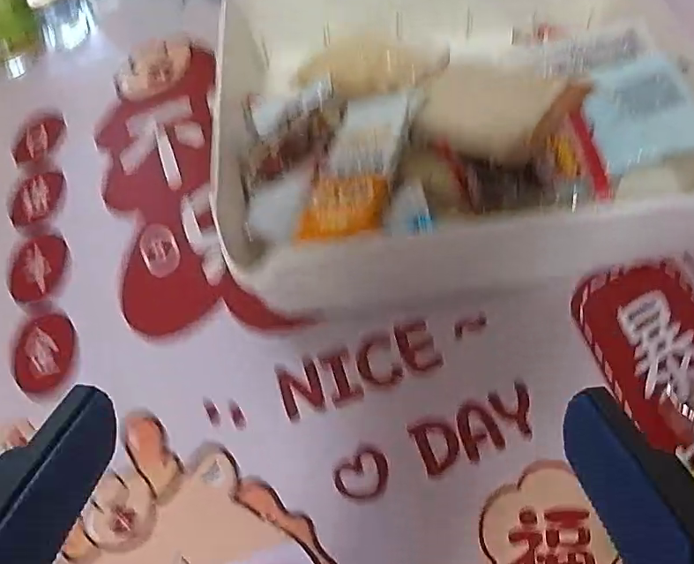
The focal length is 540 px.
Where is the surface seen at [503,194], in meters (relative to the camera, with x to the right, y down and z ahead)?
(0.079, -0.043, 0.263)

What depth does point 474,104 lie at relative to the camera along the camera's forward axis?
28.1cm

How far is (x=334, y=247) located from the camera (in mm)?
231

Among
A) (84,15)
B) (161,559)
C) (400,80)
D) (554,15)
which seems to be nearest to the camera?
(161,559)

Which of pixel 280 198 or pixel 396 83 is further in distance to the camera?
pixel 396 83

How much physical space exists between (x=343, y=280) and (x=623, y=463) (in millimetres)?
191

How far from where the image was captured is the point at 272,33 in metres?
0.381

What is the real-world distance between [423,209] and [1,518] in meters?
0.243

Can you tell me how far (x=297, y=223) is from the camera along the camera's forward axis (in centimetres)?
29.1

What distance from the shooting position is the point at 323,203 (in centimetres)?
27.0

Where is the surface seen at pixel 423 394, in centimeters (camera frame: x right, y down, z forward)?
(4.1, 6.0, 28.5)

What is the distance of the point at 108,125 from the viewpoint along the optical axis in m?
0.391

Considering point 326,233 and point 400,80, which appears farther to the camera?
point 400,80

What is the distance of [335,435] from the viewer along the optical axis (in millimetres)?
278

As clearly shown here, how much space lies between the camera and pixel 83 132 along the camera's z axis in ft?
1.278

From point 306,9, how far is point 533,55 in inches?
6.76

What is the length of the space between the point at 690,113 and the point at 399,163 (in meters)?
0.177

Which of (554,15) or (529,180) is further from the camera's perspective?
(554,15)

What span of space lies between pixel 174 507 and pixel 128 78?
0.344m

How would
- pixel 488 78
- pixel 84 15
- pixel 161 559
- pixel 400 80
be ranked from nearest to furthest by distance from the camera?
pixel 161 559, pixel 488 78, pixel 400 80, pixel 84 15

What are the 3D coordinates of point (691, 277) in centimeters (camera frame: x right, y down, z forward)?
(22.3, 0.1, 30.0)

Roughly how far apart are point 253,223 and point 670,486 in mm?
249

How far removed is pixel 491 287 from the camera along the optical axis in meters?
0.303
